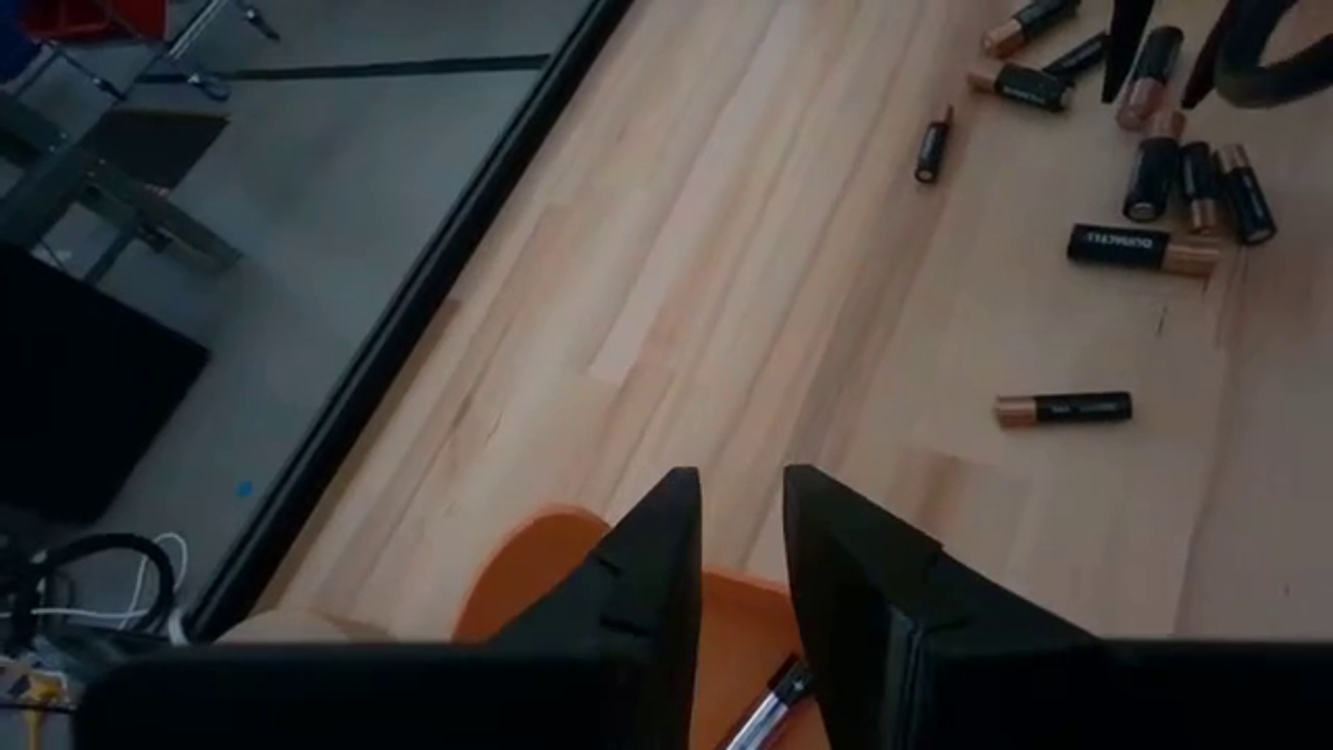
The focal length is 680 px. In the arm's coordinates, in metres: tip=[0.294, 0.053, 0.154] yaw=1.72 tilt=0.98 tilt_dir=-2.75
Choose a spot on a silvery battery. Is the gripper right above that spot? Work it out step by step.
Silvery battery: at (765, 701)
Going straight down, the gripper lands at: (857, 675)
Gap right in the picture ≈ -0.029 m
Gap up in the picture ≈ -0.008 m
Picture right, in the arm's axes = (cos(yaw), sin(yaw)) = (cos(1.72), sin(1.72)) = (-0.149, 0.989)
Picture up, in the arm's axes = (-sin(yaw), cos(yaw)) = (-0.989, -0.149)
Move = gap right × picture right + gap up × picture up = -0.029 × (-0.149, 0.989) + (-0.008) × (-0.989, -0.149) = (0.012, -0.027) m
Goal = tip + move = (0.294, 0.053) + (0.012, -0.027) = (0.306, 0.026) m
Distance to move = √(0.012² + (-0.027)²) = 0.030 m
Lined up (within 0.02 m)? 0.030 ≥ 0.02, so no
